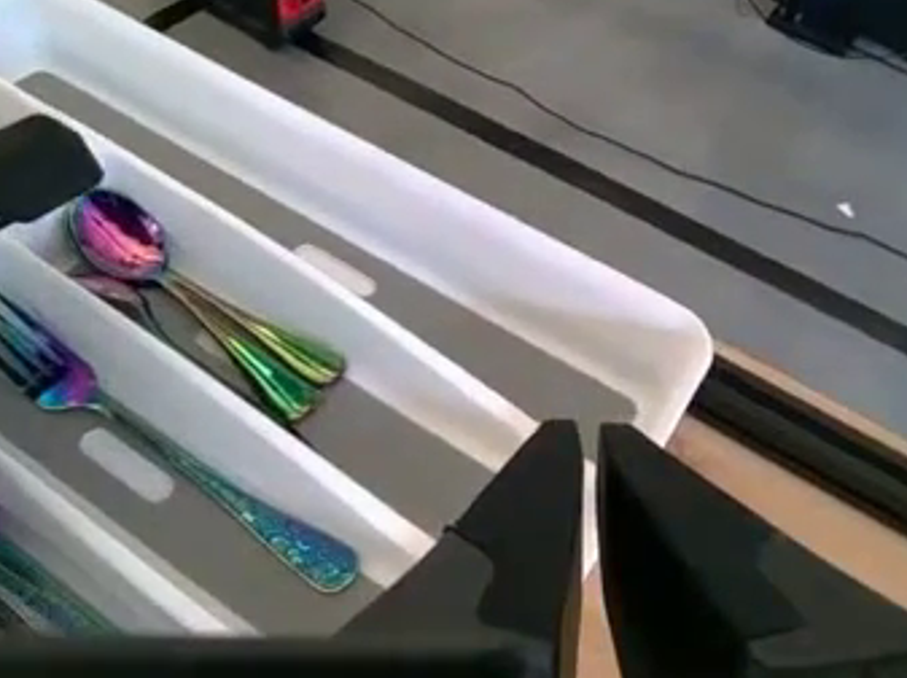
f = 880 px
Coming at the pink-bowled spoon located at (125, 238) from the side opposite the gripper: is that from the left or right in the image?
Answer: left
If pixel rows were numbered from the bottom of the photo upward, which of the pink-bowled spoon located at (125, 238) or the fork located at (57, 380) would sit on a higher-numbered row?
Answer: the pink-bowled spoon
